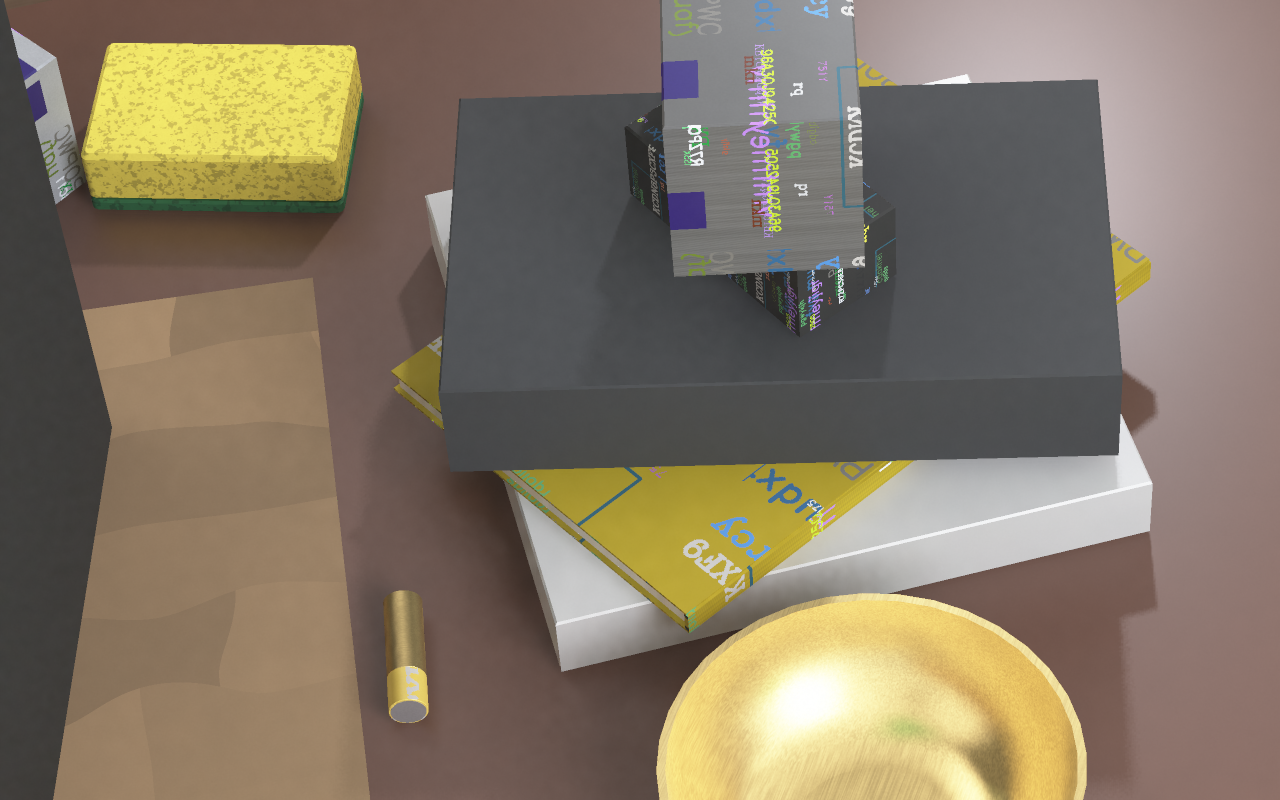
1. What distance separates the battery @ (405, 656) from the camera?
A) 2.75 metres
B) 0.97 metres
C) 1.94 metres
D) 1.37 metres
D) 1.37 metres
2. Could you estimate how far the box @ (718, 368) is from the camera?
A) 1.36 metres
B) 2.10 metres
A) 1.36 metres
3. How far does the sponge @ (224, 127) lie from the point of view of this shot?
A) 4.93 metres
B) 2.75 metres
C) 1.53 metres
C) 1.53 metres
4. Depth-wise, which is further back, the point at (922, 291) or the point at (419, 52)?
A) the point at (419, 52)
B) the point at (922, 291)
A) the point at (419, 52)
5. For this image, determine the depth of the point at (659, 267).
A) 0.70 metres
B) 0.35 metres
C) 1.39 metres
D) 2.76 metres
C) 1.39 metres
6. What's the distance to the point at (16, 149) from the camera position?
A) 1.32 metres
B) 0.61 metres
A) 1.32 metres
